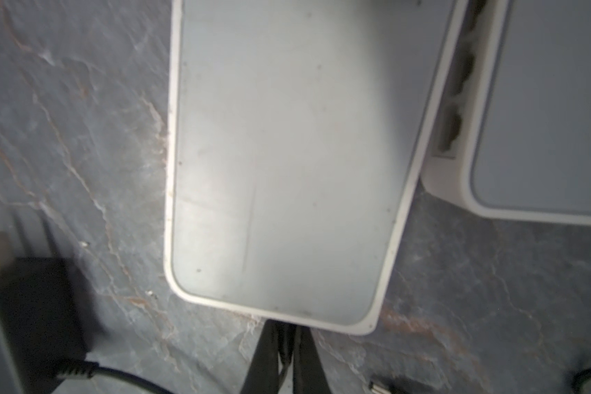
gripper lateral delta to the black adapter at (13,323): 4 in left
